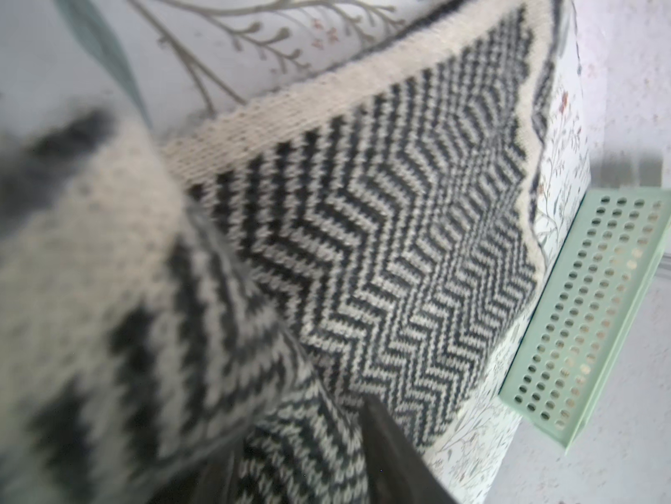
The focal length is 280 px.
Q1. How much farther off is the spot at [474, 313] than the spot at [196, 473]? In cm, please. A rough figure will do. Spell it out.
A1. Fifteen centimetres

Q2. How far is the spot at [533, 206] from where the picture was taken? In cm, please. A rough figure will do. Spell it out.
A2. Twenty-five centimetres

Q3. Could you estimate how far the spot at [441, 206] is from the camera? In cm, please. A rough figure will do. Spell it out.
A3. Fifteen centimetres

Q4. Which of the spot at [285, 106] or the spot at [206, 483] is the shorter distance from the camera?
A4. The spot at [206, 483]

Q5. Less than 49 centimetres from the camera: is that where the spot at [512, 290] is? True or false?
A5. True

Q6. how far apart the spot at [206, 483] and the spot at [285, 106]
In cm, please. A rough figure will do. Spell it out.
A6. Ten centimetres

